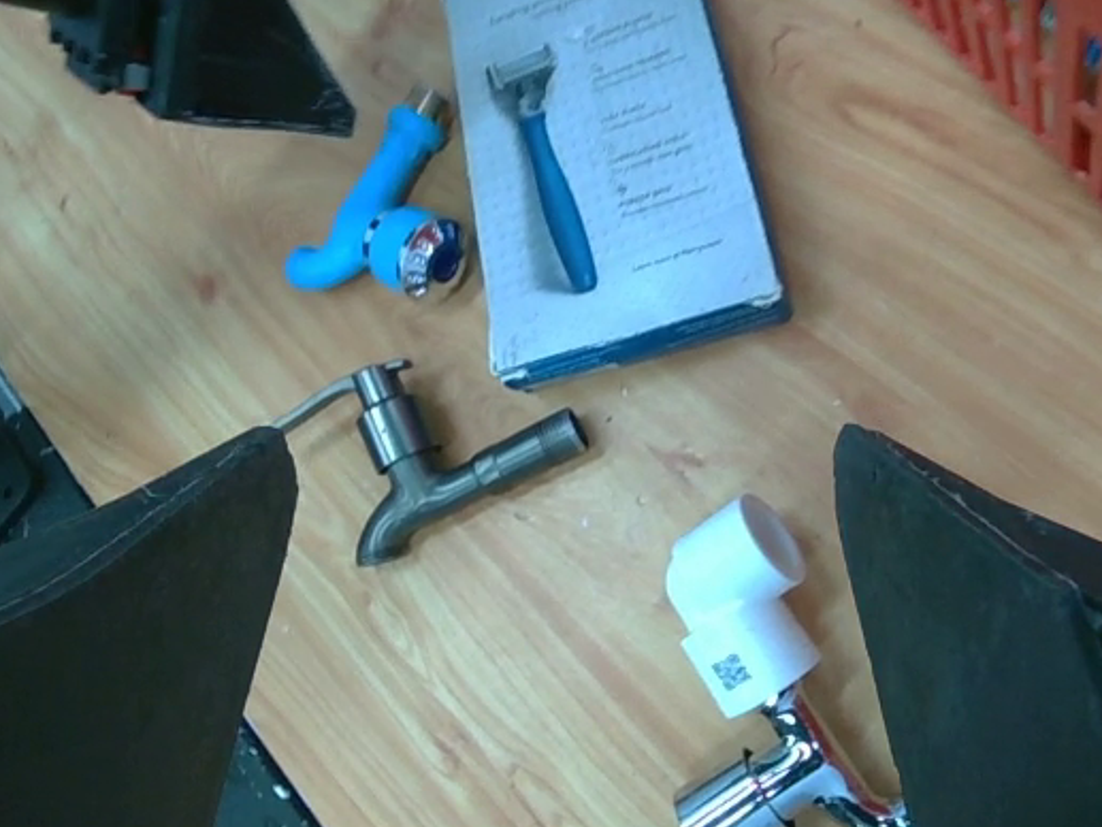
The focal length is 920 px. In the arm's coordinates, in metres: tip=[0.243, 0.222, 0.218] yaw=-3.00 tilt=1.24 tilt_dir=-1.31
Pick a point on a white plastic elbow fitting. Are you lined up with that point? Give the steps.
White plastic elbow fitting: pixel (736, 559)
Where the gripper would land, going straight down: (742, 572)
Error right in the picture ~ 0.006 m
Error up in the picture ~ -0.001 m
Picture right, in the arm's axes = (cos(yaw), sin(yaw)) = (cos(-3.00), sin(-3.00)) = (-0.990, -0.141)
Picture up, in the arm's axes = (-sin(yaw), cos(yaw)) = (0.141, -0.990)
Move = error right * picture right + error up * picture up = 0.006 * (-0.990, -0.141) + (-0.001) * (0.141, -0.990) = (-0.006, 0.000) m
Goal = tip + move = (0.243, 0.222) + (-0.006, 0.000) = (0.237, 0.222) m
Length of the move = sqrt((-0.006)**2 + 0.000**2) = 0.006 m
Lined up (within 0.02 m)? 0.006 < 0.02, so yes
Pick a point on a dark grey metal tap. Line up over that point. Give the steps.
Dark grey metal tap: pixel (433, 491)
Where the gripper would land, going straight down: (742, 572)
Error right in the picture ~ -0.118 m
Error up in the picture ~ 0.033 m
Picture right, in the arm's axes = (cos(yaw), sin(yaw)) = (cos(-3.00), sin(-3.00)) = (-0.990, -0.141)
Picture up, in the arm's axes = (-sin(yaw), cos(yaw)) = (0.141, -0.990)
Move = error right * picture right + error up * picture up = -0.118 * (-0.990, -0.141) + 0.033 * (0.141, -0.990) = (0.121, -0.016) m
Goal = tip + move = (0.243, 0.222) + (0.121, -0.016) = (0.364, 0.206) m
Length of the move = sqrt(0.121**2 + (-0.016)**2) = 0.122 m
Lined up to begin with (within 0.02 m)? 0.122 >= 0.02, so no
